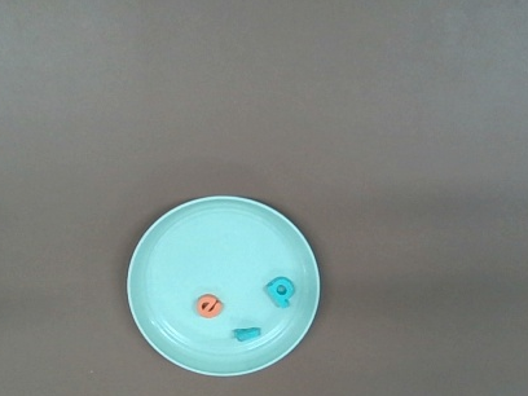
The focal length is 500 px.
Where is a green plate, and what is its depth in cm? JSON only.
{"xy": [194, 254], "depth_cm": 52.7}
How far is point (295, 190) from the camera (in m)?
0.51
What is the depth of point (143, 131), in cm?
49.2
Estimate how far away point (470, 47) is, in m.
0.47
